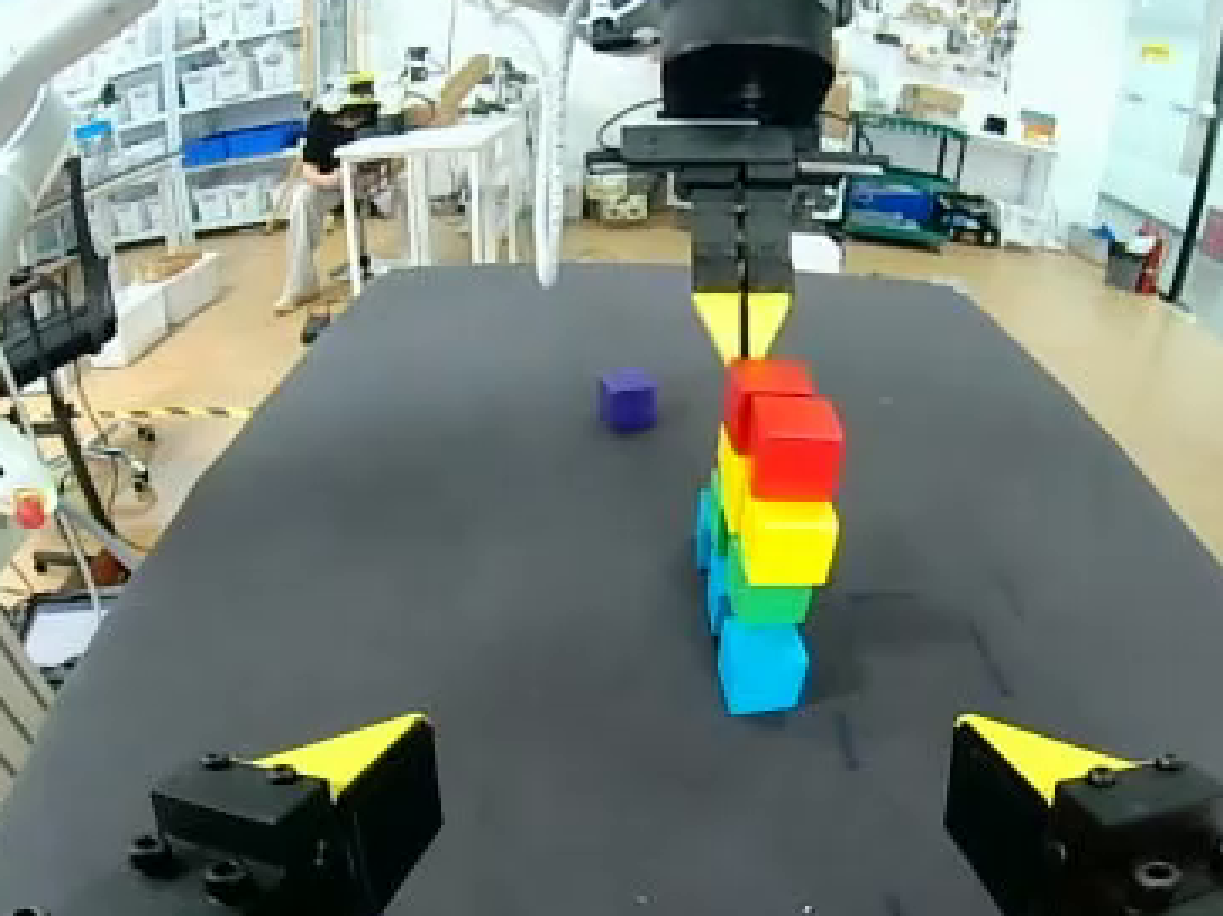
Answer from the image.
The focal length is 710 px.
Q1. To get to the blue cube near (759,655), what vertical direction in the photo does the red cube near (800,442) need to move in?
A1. down

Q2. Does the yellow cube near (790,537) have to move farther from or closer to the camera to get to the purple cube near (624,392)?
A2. farther

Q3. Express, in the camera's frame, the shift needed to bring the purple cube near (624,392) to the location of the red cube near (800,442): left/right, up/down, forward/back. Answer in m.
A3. 0.090 m right; 0.043 m down; 0.210 m back

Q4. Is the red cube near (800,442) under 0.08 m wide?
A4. yes

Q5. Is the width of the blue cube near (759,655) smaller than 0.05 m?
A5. yes

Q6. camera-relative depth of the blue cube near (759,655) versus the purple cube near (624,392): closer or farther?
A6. closer

